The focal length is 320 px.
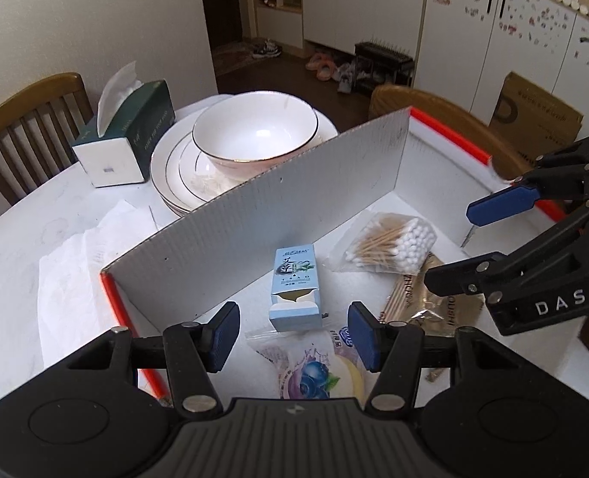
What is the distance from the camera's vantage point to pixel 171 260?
0.649 ft

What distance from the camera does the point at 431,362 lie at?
8.9 centimetres

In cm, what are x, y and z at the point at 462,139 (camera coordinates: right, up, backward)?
(13.9, 8.2, -23.0)

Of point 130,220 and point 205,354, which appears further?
point 130,220

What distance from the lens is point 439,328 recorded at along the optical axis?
200 millimetres

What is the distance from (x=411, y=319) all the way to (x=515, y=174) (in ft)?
0.901

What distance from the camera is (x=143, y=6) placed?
751 mm

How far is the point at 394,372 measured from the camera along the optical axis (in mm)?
72

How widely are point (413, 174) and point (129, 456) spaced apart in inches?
12.37

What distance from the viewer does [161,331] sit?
0.234 meters

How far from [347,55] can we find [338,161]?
7.429ft

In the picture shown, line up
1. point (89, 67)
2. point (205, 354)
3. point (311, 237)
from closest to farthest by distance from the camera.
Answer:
point (205, 354) < point (311, 237) < point (89, 67)

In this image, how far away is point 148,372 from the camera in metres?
0.127

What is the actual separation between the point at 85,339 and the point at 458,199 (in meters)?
0.368

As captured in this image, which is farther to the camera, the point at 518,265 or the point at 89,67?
the point at 89,67

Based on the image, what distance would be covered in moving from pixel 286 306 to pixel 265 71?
7.850 feet

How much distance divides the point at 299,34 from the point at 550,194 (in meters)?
2.606

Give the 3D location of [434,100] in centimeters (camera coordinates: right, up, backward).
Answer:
(21.0, 20.6, -41.6)

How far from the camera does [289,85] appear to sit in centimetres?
202.6

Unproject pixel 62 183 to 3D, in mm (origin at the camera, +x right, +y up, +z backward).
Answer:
(-341, 79, -378)

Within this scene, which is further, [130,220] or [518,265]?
[130,220]

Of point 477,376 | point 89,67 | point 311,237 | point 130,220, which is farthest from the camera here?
point 89,67

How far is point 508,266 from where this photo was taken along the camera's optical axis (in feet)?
0.364
